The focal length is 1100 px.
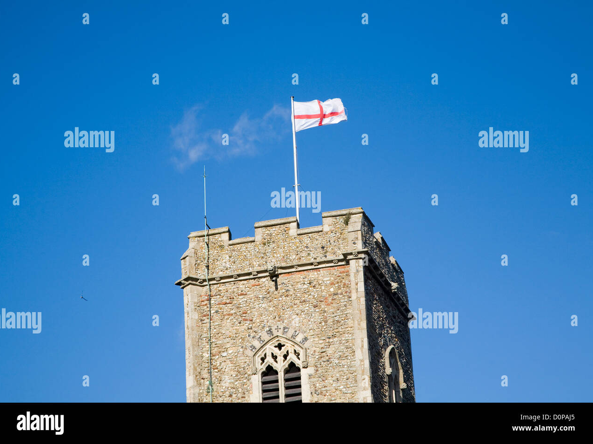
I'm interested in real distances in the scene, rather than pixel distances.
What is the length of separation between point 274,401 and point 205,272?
4.73 meters

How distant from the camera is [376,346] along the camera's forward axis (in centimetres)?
3250

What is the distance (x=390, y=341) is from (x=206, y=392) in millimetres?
6102

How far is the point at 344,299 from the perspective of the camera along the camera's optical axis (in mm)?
32001

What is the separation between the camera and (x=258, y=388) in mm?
31656

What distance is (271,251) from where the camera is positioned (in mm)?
33187

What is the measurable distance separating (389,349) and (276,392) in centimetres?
406

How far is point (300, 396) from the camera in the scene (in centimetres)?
3141

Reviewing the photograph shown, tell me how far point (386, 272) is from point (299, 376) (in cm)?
528

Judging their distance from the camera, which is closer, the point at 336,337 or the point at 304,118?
the point at 336,337

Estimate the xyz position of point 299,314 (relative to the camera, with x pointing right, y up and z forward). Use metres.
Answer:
(0.08, -2.69, 32.13)

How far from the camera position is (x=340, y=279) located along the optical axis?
3234 cm

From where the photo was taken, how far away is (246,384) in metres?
31.8

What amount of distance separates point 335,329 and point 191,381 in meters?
4.47

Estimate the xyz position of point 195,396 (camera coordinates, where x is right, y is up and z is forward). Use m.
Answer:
(-2.91, -5.04, 31.80)

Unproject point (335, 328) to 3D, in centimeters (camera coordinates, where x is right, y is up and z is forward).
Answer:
(111, -307, 3169)

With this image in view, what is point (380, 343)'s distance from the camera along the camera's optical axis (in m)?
32.9

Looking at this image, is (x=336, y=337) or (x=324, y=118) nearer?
(x=336, y=337)

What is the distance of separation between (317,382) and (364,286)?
3152 millimetres

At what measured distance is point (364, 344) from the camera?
31220 mm
